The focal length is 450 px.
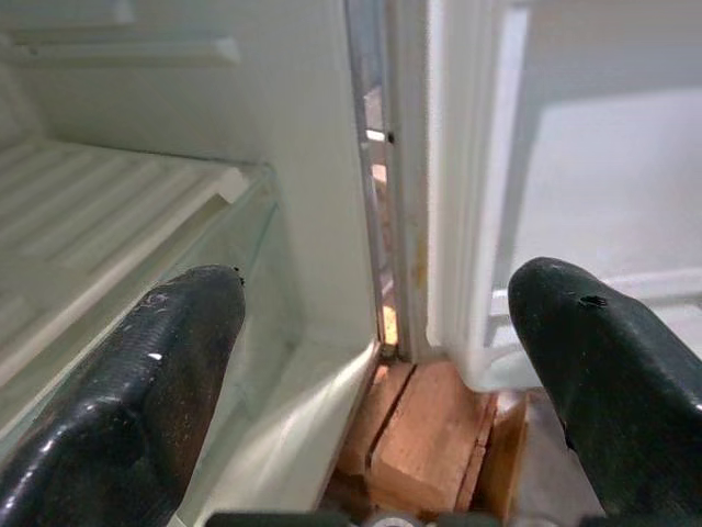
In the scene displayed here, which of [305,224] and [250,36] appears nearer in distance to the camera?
[250,36]

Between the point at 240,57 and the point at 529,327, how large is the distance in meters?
0.300

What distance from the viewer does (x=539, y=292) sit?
3.63 inches

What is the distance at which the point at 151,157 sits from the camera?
0.361 metres

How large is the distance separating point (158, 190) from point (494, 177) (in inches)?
9.00

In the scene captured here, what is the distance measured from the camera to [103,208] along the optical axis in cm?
31.3

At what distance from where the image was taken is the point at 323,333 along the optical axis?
0.503 metres

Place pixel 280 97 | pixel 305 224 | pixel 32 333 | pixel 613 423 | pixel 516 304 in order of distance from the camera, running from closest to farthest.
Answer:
pixel 613 423 → pixel 516 304 → pixel 32 333 → pixel 280 97 → pixel 305 224

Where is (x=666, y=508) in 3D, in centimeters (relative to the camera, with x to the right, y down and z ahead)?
(4.2, 3.3, 6.0)

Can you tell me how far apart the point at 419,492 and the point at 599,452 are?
0.432 meters

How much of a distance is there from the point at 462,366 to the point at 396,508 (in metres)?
0.222

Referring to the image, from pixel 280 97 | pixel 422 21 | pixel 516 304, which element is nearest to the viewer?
pixel 516 304

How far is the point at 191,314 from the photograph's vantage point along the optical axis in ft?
0.247

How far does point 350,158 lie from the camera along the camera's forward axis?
1.159 feet

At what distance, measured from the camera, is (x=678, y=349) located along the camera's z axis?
0.064 metres

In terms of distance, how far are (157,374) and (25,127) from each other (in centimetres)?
49.9

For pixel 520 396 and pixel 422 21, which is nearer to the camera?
pixel 422 21

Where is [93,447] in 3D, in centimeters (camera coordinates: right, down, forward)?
(-3.2, 2.3, 5.5)

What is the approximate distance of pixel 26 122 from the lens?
43.6 centimetres

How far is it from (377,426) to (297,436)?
0.328 ft

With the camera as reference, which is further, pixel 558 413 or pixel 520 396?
pixel 520 396

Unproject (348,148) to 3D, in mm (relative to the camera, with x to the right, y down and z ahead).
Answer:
(-5, -87, 348)

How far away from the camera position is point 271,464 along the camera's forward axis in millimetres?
400
